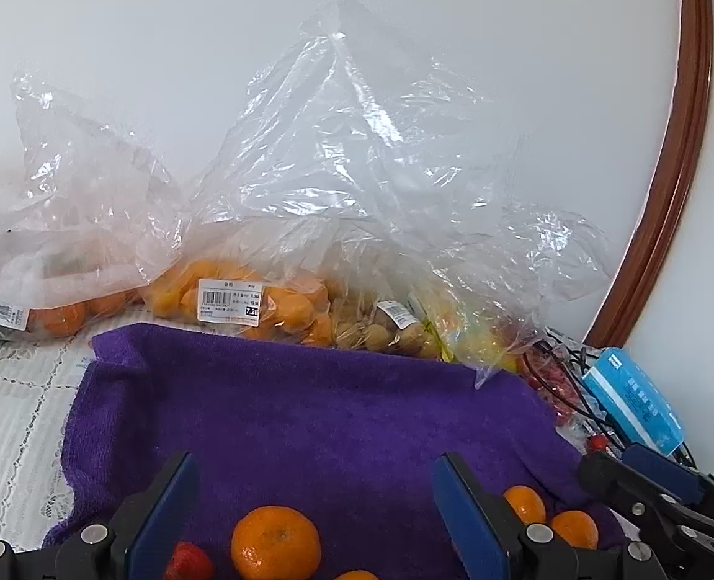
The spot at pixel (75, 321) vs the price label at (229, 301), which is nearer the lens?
the spot at pixel (75, 321)
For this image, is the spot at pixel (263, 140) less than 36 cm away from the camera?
yes
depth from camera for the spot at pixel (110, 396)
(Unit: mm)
165 mm
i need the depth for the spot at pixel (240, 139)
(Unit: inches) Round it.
9 in
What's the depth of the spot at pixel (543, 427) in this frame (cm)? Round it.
29 cm
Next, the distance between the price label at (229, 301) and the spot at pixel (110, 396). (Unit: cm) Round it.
15 cm
